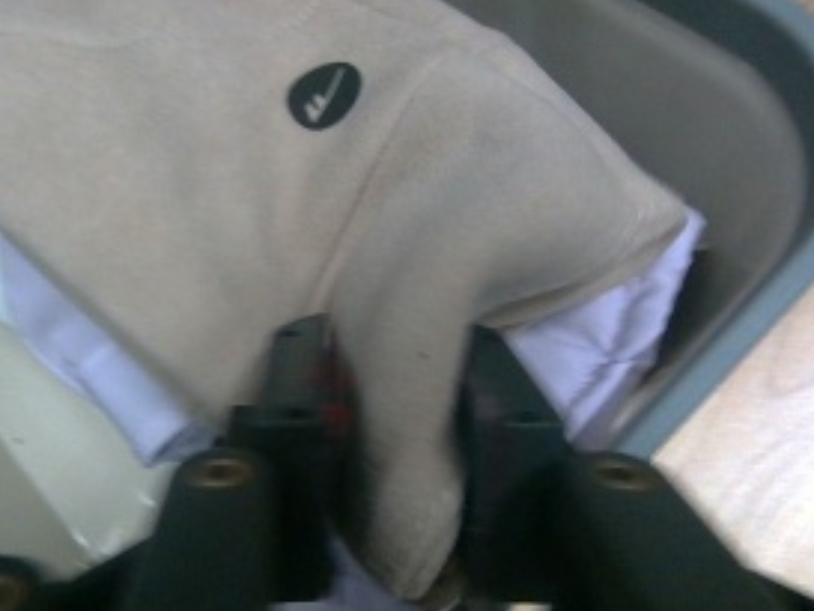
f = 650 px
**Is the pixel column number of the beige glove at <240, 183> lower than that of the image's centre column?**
yes

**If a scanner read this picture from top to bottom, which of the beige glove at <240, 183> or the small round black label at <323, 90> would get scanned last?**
the beige glove

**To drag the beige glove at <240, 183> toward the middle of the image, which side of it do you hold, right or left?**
right

